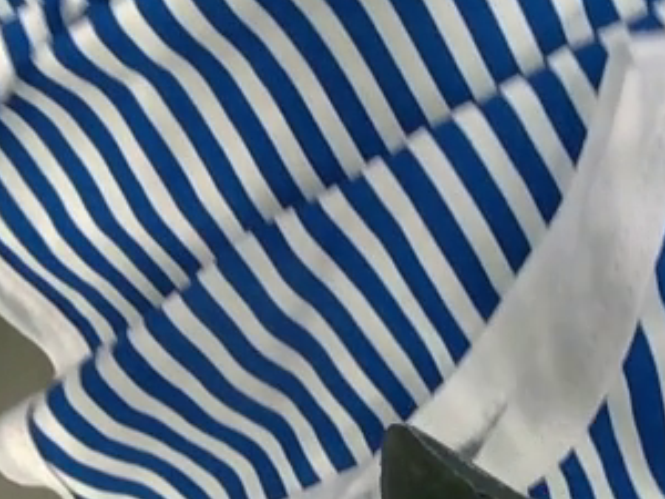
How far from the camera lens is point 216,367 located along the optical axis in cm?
18.5

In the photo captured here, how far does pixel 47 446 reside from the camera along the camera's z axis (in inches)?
7.23

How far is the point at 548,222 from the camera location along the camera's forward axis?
0.169 metres

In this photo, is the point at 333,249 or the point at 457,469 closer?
the point at 457,469

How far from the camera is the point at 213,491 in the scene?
192mm

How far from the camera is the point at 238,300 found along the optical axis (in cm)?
18.2

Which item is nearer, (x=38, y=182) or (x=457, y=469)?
(x=457, y=469)

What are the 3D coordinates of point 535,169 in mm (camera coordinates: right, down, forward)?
(37, -14, 170)

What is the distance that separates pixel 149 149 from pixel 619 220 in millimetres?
92

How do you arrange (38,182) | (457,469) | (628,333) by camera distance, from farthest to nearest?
(38,182), (628,333), (457,469)

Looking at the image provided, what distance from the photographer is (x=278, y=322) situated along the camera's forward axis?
181 mm

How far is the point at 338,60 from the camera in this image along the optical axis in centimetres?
17.7

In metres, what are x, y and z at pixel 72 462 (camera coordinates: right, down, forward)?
(-0.058, 0.048, 0.186)

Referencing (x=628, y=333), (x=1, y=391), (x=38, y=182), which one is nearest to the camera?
(x=628, y=333)

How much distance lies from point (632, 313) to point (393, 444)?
0.049 meters

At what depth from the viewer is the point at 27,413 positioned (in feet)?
0.609

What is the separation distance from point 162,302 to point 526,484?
8.2 cm

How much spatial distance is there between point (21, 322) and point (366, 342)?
8.6 centimetres

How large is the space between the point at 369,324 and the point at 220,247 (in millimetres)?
36

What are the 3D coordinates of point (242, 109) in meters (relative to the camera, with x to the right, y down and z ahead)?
(-0.019, -0.028, 0.180)

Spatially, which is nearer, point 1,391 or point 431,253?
point 431,253

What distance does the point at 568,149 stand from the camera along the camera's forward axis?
169mm

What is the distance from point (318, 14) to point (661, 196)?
0.071 meters
